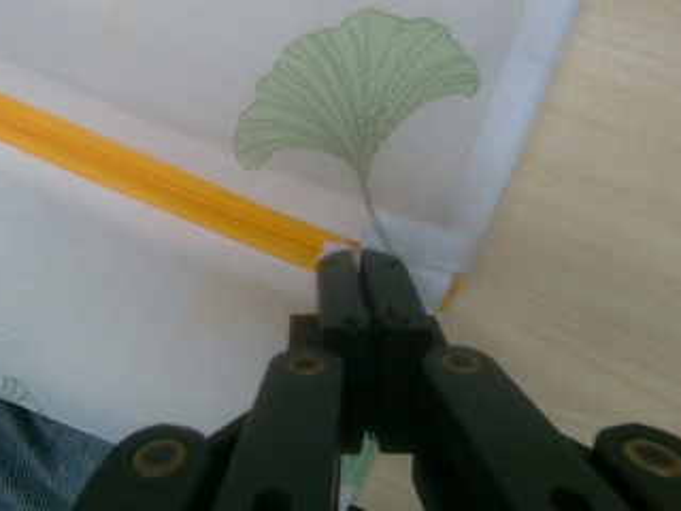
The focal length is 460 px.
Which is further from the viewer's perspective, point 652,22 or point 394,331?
point 652,22

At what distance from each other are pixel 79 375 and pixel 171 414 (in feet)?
0.11

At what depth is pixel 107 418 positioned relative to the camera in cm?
14.3

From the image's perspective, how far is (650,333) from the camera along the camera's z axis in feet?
0.39

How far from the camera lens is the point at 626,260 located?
11.5cm

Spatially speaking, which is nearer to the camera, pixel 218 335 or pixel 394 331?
pixel 394 331

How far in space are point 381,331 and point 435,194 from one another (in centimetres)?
4.8

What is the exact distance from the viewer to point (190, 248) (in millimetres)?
125

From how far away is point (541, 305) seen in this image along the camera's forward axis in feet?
0.39

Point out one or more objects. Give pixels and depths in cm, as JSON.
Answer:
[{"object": "green leaf", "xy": [364, 90], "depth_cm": 10.6}]

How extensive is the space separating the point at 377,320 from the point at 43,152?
0.10m

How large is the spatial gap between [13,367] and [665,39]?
192 millimetres

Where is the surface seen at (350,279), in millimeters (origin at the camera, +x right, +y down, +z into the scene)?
(2, 5, 88)

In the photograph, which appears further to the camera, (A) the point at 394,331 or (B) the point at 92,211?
(B) the point at 92,211

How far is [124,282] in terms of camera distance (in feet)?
0.42

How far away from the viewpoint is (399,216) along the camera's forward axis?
0.12m

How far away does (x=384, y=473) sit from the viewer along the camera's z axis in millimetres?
132

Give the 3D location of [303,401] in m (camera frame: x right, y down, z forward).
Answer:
(-0.005, 0.019, 0.061)
